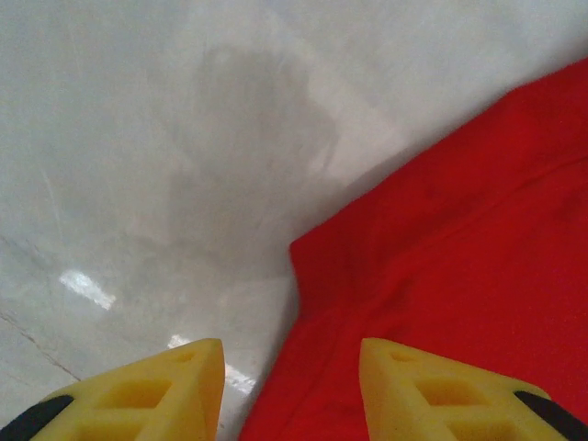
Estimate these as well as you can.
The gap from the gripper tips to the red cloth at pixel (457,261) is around 6.2 cm.
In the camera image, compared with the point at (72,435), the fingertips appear higher.
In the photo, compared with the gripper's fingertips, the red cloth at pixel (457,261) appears higher.
